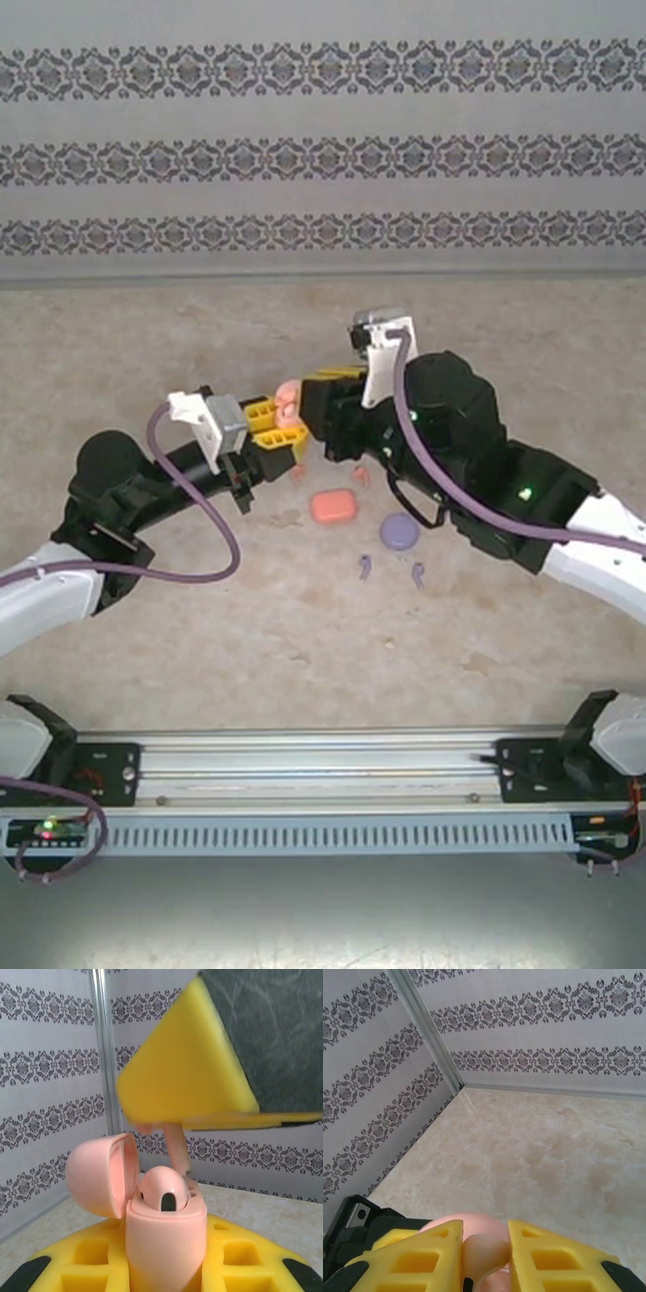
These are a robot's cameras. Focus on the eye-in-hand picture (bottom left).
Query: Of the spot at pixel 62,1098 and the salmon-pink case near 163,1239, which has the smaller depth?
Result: The salmon-pink case near 163,1239
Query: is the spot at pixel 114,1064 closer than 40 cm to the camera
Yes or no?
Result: No
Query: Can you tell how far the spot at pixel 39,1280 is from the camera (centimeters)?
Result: 5.5 cm
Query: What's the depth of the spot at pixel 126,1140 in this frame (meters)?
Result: 0.084 m
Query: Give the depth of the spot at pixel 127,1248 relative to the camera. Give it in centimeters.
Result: 6.4 cm
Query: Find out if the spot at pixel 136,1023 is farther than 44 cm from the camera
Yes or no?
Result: Yes
